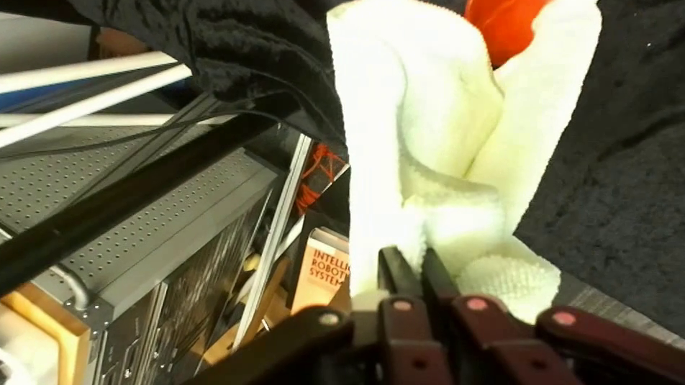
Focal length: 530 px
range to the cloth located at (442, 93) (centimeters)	18.2
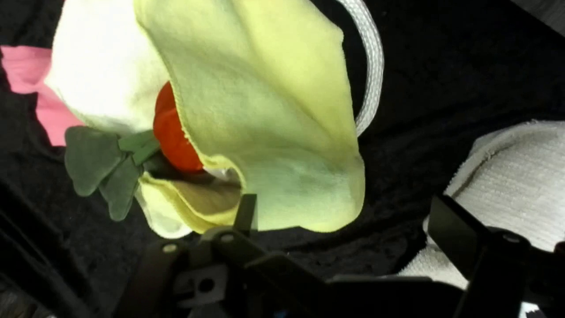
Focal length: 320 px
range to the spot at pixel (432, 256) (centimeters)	27.5
